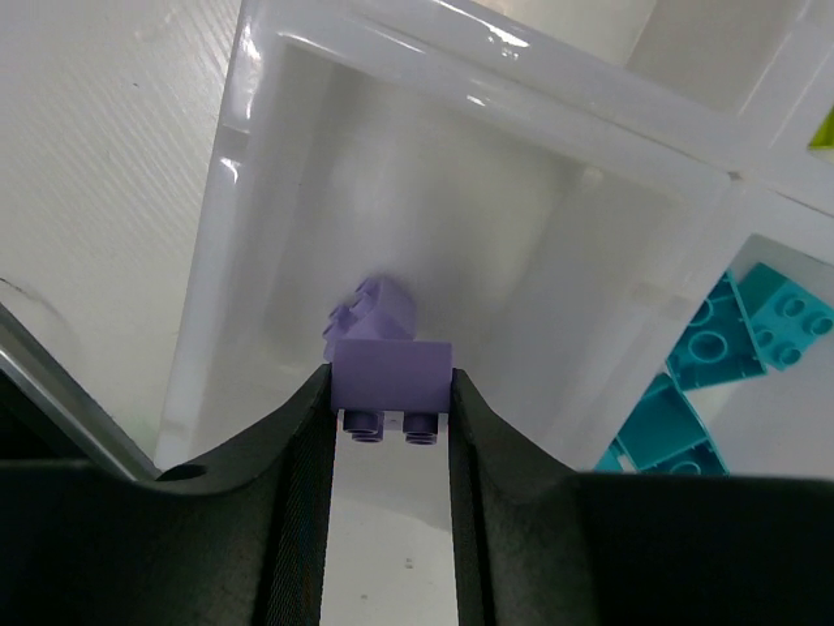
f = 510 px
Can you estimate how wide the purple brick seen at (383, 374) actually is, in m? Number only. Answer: 0.018
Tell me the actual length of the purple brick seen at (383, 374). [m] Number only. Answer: 0.031
